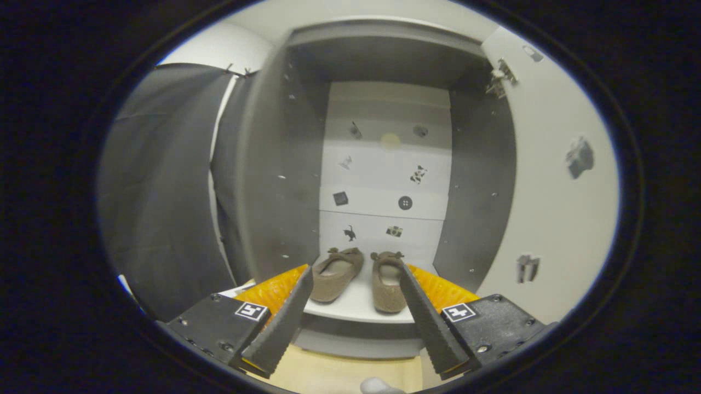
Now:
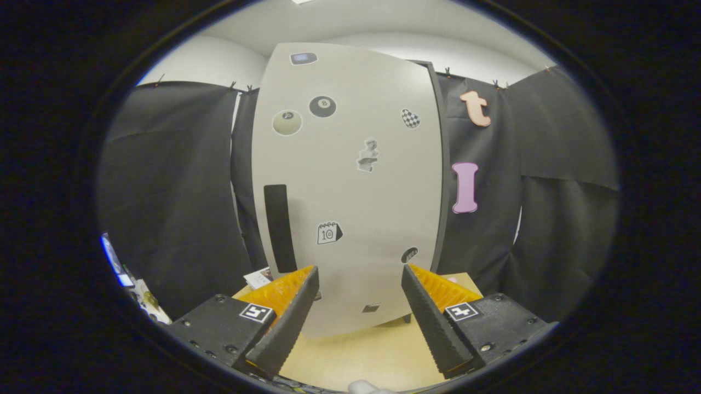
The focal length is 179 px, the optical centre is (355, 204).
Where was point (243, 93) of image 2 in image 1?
[240, 76]
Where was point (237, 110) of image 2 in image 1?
[229, 95]
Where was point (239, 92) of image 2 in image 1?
[234, 75]
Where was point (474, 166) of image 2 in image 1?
hidden
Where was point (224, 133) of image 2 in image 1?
[210, 120]
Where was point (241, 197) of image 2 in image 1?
[221, 195]
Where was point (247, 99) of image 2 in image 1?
[242, 83]
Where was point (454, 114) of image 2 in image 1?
hidden
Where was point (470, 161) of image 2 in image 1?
hidden
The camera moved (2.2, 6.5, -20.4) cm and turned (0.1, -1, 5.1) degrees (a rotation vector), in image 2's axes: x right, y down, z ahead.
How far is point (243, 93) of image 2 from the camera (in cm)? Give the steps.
Match in image 1: (240, 76)
Lens distortion: too large to triangulate
Depth ≈ 88.8 cm
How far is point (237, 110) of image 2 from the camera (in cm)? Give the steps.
Match in image 1: (229, 95)
Lens distortion: too large to triangulate
Depth ≈ 90.2 cm
